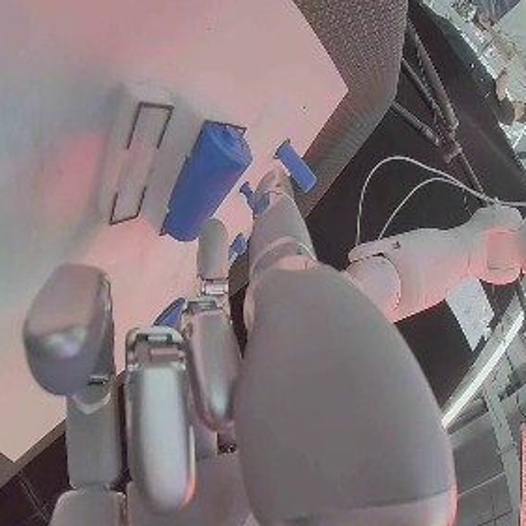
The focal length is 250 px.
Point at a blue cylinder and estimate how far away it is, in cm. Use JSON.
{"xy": [219, 156], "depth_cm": 11.5}
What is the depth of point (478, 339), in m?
0.94
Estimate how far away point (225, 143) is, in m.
0.12
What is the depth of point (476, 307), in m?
0.93
